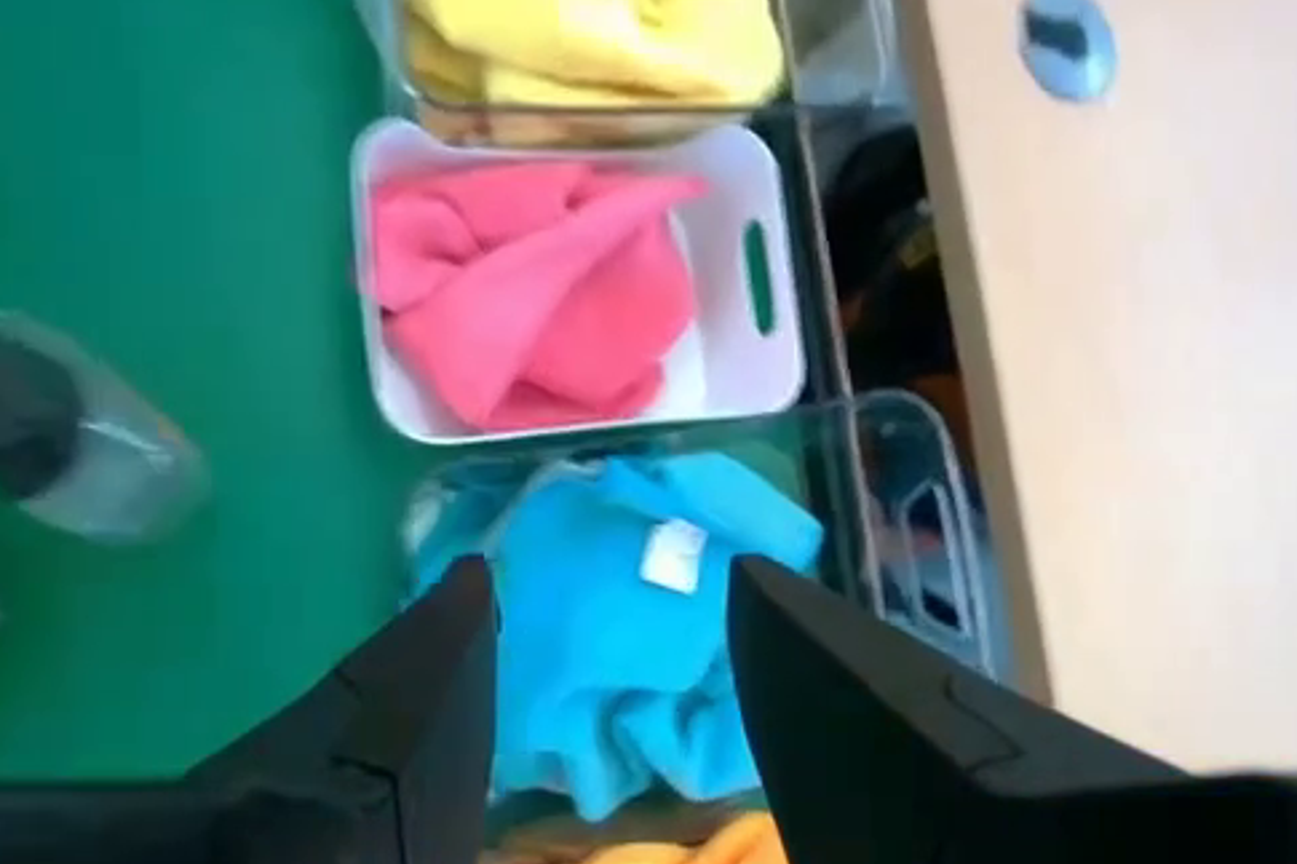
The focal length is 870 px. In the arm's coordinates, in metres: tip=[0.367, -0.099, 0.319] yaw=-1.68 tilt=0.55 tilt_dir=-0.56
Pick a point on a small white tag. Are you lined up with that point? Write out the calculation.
Small white tag: at (677, 536)
Going straight down, the gripper lands at: (370, 587)
Offset right in the picture ≈ 0.109 m
Offset up in the picture ≈ 0.021 m
Picture right, in the arm's axes = (cos(yaw), sin(yaw)) = (cos(-1.68), sin(-1.68)) = (-0.109, -0.994)
Picture up, in the arm's axes = (-sin(yaw), cos(yaw)) = (0.994, -0.109)
Move = offset right * picture right + offset up * picture up = 0.109 * (-0.109, -0.994) + 0.021 * (0.994, -0.109) = (0.009, -0.111) m
New position = tip + move = (0.367, -0.099) + (0.009, -0.111) = (0.376, -0.210) m
Distance to move = sqrt(0.009^2 + (-0.111)^2) = 0.111 m
Lined up (within 0.02 m)? 0.111 >= 0.02, so no
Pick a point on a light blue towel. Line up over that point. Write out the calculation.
Light blue towel: at (619, 710)
Going straight down, the gripper lands at: (370, 587)
Offset right in the picture ≈ 0.090 m
Offset up in the picture ≈ -0.048 m
Picture right, in the arm's axes = (cos(yaw), sin(yaw)) = (cos(-1.68), sin(-1.68)) = (-0.109, -0.994)
Picture up, in the arm's axes = (-sin(yaw), cos(yaw)) = (0.994, -0.109)
Move = offset right * picture right + offset up * picture up = 0.090 * (-0.109, -0.994) + (-0.048) * (0.994, -0.109) = (-0.058, -0.084) m
New position = tip + move = (0.367, -0.099) + (-0.058, -0.084) = (0.309, -0.183) m
Distance to move = sqrt((-0.058)^2 + (-0.084)^2) = 0.102 m
Lined up before the move (within 0.02 m)? 0.102 >= 0.02, so no
